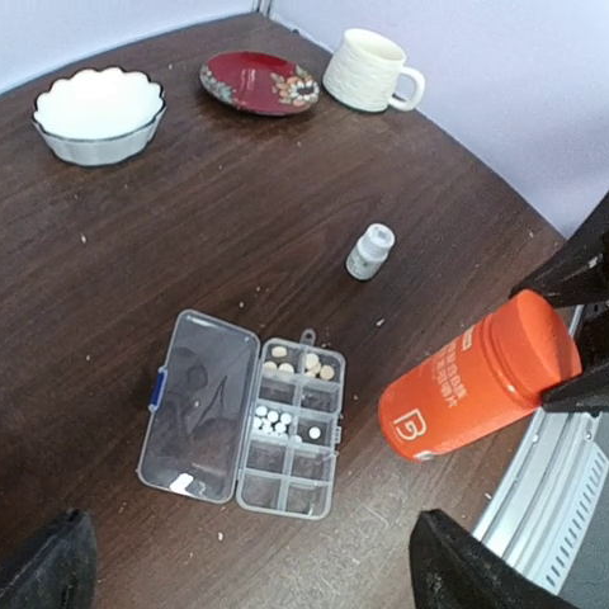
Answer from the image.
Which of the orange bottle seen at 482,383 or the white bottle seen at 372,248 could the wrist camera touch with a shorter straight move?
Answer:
the orange bottle
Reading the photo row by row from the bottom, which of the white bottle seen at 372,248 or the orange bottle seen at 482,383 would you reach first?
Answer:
the orange bottle
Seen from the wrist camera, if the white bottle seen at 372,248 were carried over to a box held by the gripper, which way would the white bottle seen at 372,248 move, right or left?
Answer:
left
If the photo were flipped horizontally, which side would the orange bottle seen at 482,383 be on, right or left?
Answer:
left
